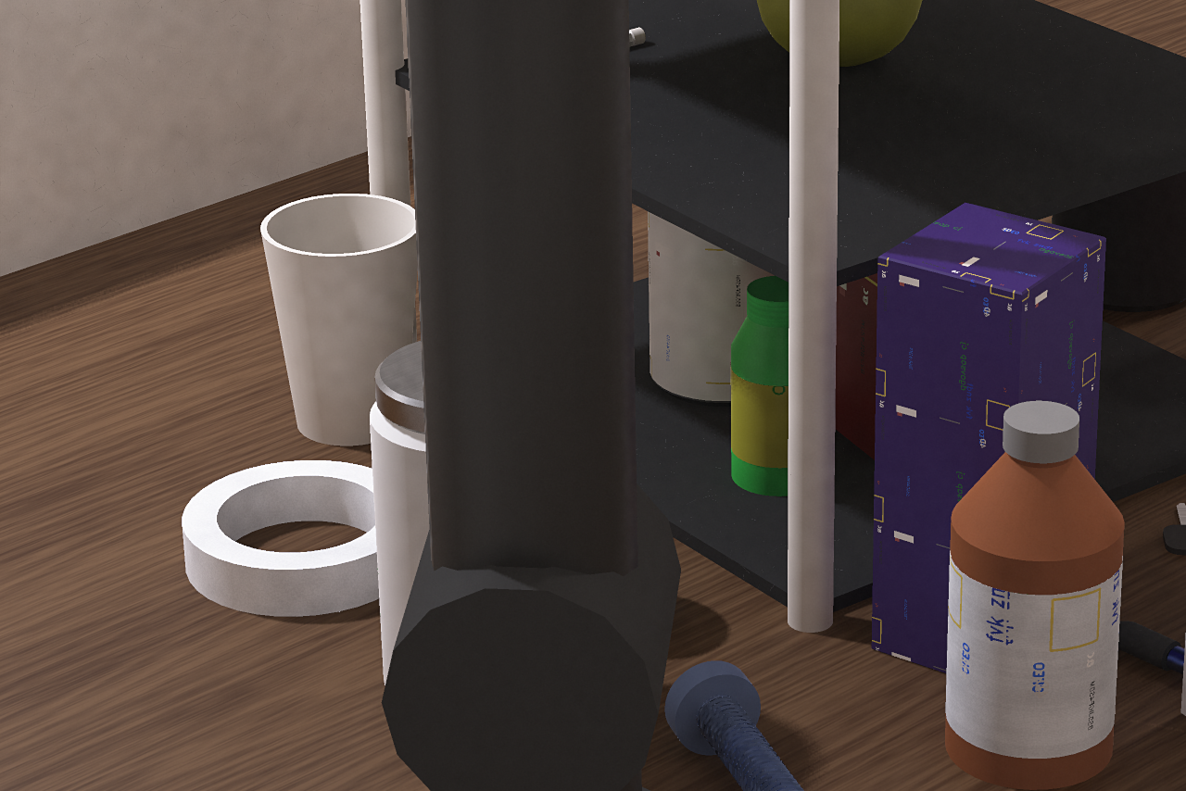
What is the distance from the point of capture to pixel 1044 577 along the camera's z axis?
138.8cm

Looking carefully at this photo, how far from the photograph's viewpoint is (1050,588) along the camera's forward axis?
139.0cm

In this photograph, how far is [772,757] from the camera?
1407 mm

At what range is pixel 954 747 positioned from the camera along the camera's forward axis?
1.447 meters

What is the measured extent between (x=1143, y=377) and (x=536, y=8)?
692 millimetres

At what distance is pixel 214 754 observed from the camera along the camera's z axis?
1.469 m

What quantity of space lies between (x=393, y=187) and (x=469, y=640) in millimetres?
554

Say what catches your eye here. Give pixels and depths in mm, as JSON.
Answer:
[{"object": "plug", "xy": [1151, 646], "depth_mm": 1512}, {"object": "box", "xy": [953, 383], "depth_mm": 1454}]

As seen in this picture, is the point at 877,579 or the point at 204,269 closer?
the point at 877,579

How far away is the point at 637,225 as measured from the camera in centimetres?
196.7

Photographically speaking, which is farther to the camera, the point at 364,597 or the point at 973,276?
the point at 364,597

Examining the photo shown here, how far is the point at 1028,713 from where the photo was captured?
4.644ft

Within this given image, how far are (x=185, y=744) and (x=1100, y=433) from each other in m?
0.493

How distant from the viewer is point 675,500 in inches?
65.00

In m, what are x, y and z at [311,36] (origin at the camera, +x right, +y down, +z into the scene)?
(-0.162, -0.207, 2.020)

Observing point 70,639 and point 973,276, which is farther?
point 70,639

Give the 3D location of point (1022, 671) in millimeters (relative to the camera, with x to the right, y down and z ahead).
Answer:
(172, 111, 1408)

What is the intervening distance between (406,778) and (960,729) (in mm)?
229
